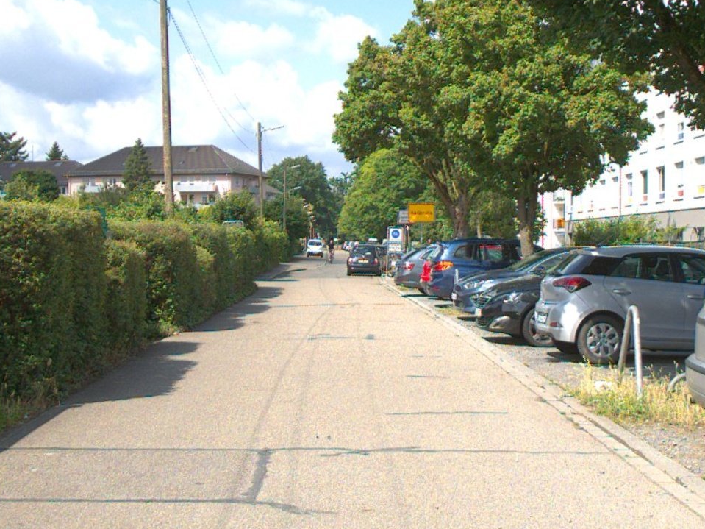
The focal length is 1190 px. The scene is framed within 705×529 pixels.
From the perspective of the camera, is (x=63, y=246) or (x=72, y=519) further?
(x=63, y=246)

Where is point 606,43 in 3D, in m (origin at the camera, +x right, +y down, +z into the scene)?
(2.40, -1.98, 11.14)

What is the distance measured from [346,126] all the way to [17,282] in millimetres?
28438

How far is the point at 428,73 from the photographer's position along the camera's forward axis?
1002 inches

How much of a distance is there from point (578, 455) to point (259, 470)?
7.84ft

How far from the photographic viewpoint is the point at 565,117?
24355mm

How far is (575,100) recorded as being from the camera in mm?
24201

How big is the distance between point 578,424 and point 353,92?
32.0 metres

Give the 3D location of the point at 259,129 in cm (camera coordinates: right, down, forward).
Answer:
(-492, -679, 6248)

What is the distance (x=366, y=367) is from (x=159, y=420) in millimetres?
4983

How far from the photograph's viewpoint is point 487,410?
10.9 meters

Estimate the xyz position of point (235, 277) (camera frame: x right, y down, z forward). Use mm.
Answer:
(-2967, 314, 30151)

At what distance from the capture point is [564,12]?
12.4 m

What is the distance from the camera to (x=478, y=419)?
10373 mm

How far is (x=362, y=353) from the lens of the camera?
1643cm

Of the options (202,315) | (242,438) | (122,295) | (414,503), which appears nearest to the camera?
(414,503)

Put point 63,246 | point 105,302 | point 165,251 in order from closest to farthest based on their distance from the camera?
point 63,246 < point 105,302 < point 165,251

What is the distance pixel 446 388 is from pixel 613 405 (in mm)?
2326

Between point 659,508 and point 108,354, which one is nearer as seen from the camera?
point 659,508

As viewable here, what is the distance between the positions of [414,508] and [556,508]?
32.6 inches

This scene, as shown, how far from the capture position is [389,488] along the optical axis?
750 cm

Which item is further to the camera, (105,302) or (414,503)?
(105,302)

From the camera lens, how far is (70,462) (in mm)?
8178
